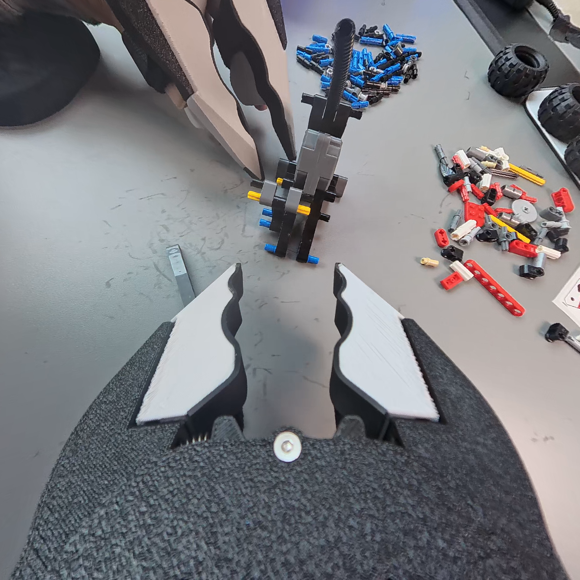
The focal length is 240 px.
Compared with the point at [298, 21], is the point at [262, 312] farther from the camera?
no
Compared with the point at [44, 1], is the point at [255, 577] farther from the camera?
no
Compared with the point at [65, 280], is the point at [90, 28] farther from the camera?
yes
